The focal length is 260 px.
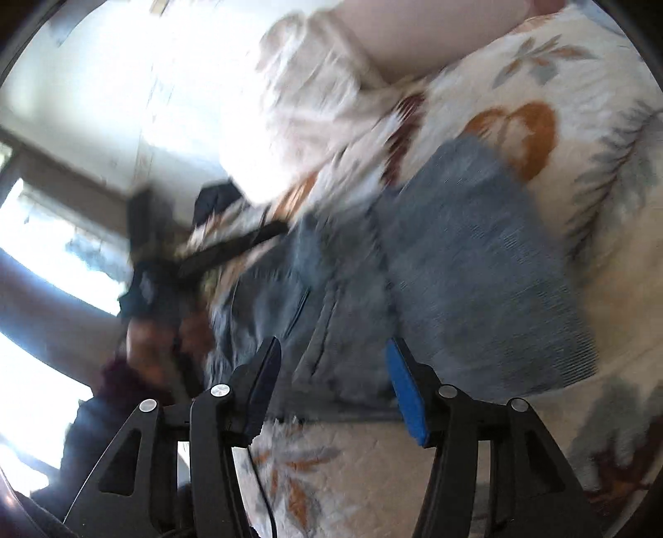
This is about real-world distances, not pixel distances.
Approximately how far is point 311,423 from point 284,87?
48.3cm

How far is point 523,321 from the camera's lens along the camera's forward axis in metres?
0.101

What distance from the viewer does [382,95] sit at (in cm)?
30.3

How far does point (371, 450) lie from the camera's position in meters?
0.145

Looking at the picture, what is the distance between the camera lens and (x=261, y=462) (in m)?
0.220

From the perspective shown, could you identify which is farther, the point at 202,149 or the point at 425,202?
the point at 202,149

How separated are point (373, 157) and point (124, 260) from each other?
4.125 ft

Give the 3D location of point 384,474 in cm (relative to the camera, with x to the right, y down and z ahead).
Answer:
(3.6, 13.1, 12.8)

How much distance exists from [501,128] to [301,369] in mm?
285

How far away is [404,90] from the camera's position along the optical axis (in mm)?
320

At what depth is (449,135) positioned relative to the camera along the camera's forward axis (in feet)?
0.690

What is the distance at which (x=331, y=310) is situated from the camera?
0.223 m

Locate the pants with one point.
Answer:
(476, 269)

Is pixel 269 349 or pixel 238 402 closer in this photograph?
pixel 238 402

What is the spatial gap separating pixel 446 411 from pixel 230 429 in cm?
6.6

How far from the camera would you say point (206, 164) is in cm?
94.7

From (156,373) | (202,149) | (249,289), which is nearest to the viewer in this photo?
(156,373)

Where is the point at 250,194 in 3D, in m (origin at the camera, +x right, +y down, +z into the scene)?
(-0.179, -0.184, 0.536)
